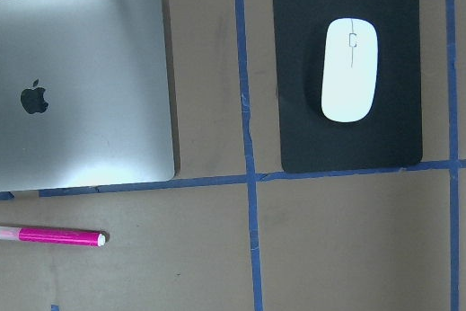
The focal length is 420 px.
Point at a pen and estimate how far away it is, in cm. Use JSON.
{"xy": [86, 238], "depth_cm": 47.3}
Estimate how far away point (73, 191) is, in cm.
48.1
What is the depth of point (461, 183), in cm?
48.3
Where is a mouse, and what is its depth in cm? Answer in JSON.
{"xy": [350, 61], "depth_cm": 44.8}
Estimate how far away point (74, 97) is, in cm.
46.4
